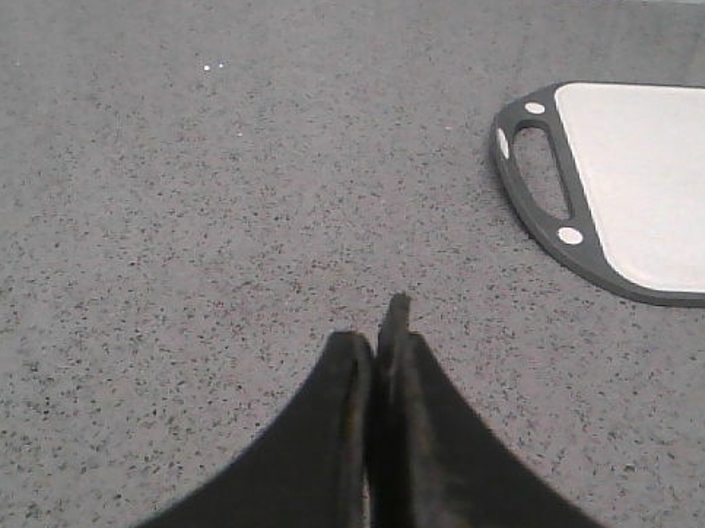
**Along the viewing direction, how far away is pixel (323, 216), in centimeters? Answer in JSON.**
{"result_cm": 45.2}

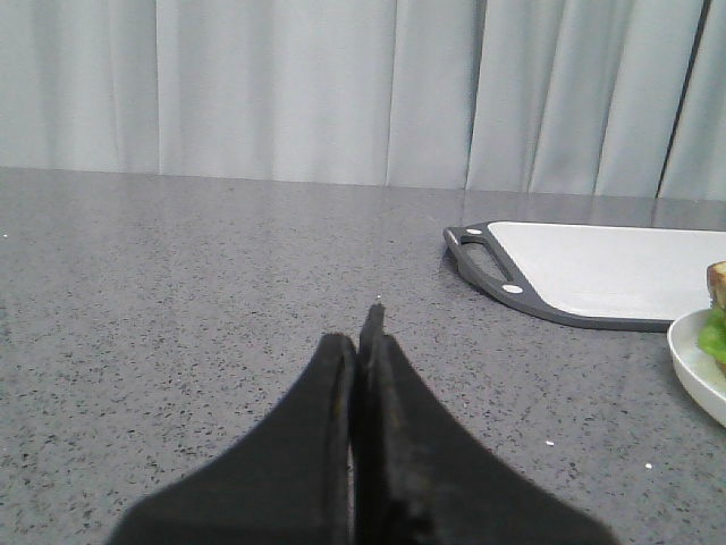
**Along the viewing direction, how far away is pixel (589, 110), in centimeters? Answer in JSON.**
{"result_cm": 77.3}

